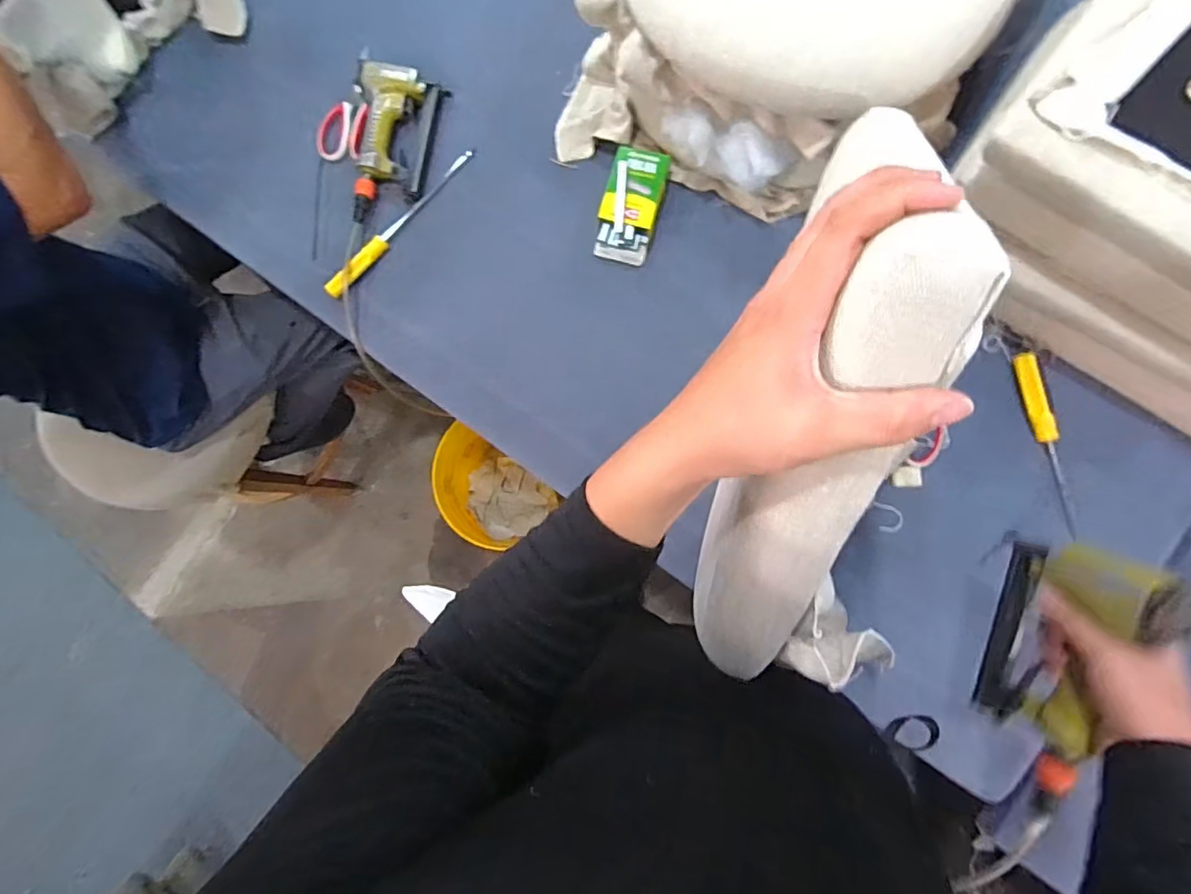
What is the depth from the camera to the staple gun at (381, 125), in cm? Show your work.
Edges: (368, 58), (365, 222)
Actual size across the line of sight ≈ 24.5 cm
Size in pixels = √((368 - 365)² + (222 - 58)²) = 164 px
Focal length ≈ 570 px
Depth = focal length · actual size / size in pixels = 570 · 24.5 / 164 = 85.2 cm
